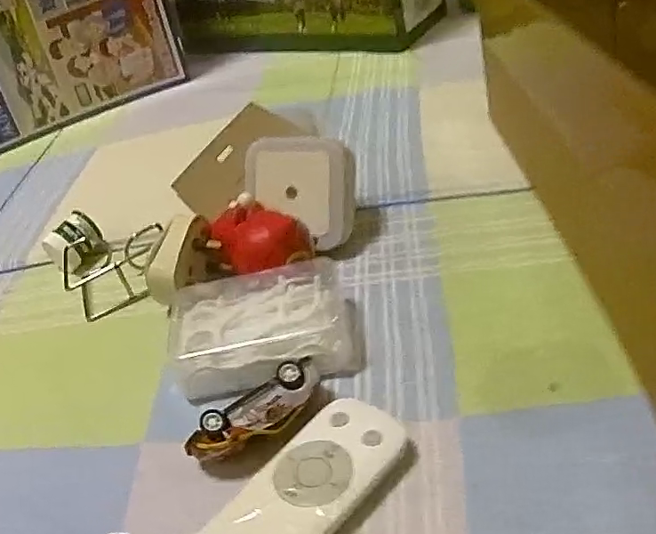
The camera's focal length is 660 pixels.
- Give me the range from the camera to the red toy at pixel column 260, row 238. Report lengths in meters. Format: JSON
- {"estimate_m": 0.338}
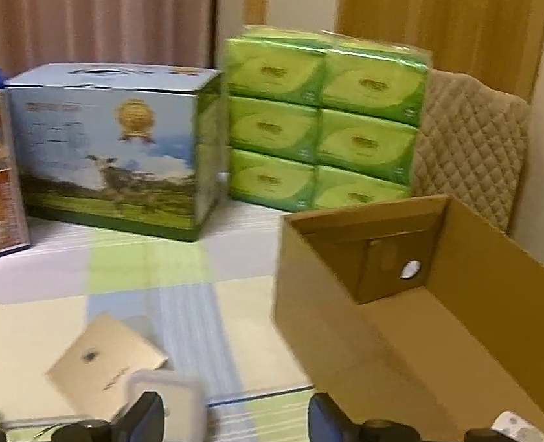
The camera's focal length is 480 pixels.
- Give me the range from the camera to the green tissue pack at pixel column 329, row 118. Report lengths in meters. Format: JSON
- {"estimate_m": 0.617}
